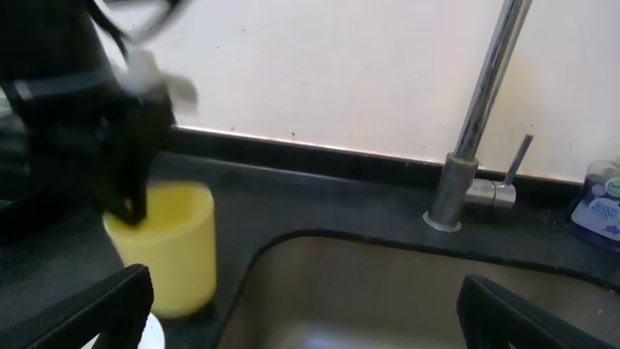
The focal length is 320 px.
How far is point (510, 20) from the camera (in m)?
0.300
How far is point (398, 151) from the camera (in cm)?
47.6
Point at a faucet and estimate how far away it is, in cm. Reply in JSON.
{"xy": [459, 189], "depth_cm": 37.7}
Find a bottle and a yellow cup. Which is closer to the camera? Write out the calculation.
Bottle: at (593, 218), depth ≈ 40.0 cm
Yellow cup: at (169, 243), depth ≈ 21.3 cm
Depths: 21.3 < 40.0
Closer: yellow cup
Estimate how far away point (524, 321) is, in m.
0.071
